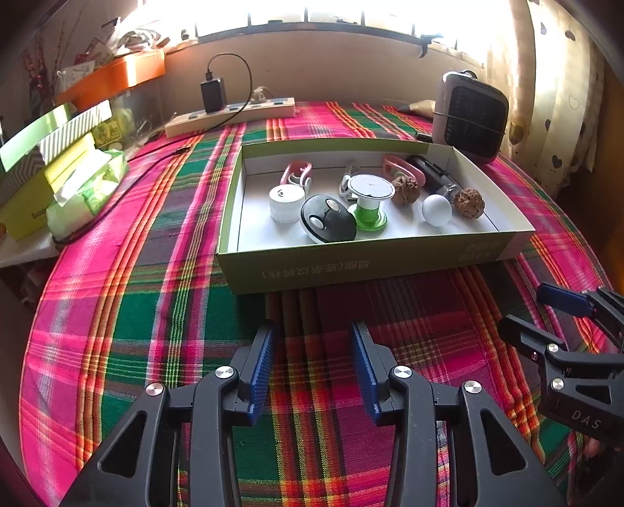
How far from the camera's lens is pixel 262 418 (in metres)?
0.098

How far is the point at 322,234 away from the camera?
0.474 ft

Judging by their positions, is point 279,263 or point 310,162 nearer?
point 279,263

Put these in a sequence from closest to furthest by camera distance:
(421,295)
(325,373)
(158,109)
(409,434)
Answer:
(409,434) < (325,373) < (421,295) < (158,109)

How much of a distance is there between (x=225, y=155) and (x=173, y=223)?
5.20 inches

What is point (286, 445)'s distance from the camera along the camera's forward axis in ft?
0.292

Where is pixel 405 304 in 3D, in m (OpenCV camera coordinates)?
(0.057, 0.024, 0.138)

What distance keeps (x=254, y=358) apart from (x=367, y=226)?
12.2 cm

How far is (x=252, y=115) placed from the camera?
358 millimetres

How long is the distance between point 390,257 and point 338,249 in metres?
0.034

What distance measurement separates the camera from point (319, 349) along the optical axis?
4.78 inches

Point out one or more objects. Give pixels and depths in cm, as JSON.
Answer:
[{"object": "walnuts", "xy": [469, 202], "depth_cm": 17.3}]

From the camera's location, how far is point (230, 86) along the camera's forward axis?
453mm

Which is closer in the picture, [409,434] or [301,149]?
[409,434]

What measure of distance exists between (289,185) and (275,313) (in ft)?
0.333

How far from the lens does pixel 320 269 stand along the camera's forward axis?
13.1cm

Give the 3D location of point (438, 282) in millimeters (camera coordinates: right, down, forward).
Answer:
(87, 11, 148)

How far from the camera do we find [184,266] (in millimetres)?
156
